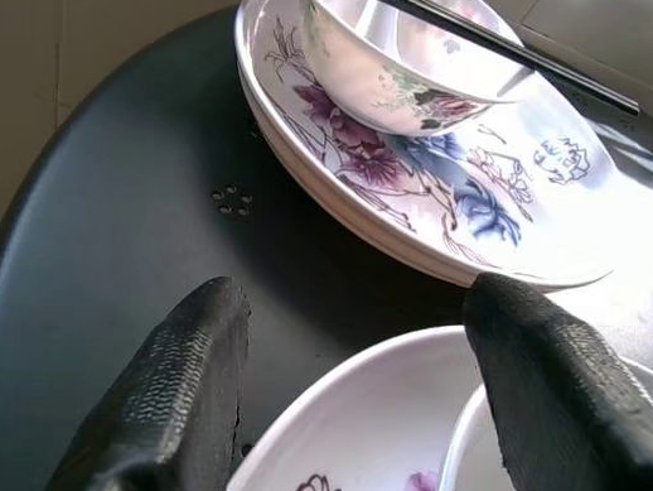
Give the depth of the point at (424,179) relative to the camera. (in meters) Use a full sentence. The point at (424,179) lies at roughly 0.247 m from the camera.
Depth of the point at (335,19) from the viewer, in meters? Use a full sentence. The point at (335,19) sits 0.191 m from the camera.
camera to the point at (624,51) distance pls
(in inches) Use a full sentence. The z-distance from the camera to the point at (624,51) is 20.4 in.
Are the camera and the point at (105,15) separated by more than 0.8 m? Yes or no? no
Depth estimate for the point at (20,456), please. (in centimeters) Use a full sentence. The depth of the point at (20,456) is 11.8 cm.
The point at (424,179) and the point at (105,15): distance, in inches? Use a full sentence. The straight-line distance between the point at (424,179) and the point at (105,15) is 13.2 in.
